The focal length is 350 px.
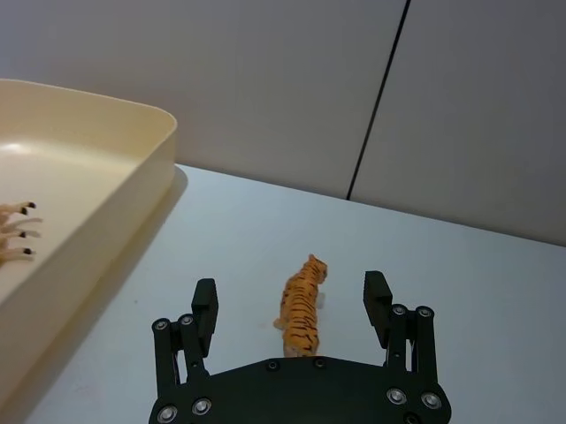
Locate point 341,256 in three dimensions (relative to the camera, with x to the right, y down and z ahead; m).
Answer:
(0.061, 0.049, 0.376)

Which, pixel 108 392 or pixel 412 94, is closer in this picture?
pixel 108 392

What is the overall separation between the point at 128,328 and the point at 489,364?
29.5 centimetres

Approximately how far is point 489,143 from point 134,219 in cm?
40.9

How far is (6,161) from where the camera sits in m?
0.398

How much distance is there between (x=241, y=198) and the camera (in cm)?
41.9

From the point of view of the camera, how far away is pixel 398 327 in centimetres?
14.6

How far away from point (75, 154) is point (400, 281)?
407 mm

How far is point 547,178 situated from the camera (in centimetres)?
43.9

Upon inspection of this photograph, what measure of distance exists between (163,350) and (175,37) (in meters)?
0.352

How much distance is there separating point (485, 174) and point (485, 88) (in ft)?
0.367

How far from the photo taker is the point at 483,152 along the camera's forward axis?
0.426 metres

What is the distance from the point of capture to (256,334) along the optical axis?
276 mm

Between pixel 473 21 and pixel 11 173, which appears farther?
pixel 11 173

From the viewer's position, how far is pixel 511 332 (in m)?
0.322

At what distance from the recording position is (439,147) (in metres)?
0.427

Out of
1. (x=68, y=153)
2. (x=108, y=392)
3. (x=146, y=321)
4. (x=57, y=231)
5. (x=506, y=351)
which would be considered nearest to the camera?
(x=108, y=392)

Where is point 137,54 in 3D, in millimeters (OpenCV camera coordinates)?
(-168, -180, 393)

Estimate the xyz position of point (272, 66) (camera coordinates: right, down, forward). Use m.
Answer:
(-0.014, -0.162, 0.387)

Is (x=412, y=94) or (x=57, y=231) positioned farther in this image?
(x=412, y=94)

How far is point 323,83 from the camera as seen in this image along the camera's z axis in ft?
1.291

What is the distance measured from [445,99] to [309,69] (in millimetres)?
159

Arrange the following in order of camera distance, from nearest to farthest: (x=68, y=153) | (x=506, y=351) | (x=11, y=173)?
(x=506, y=351) < (x=11, y=173) < (x=68, y=153)
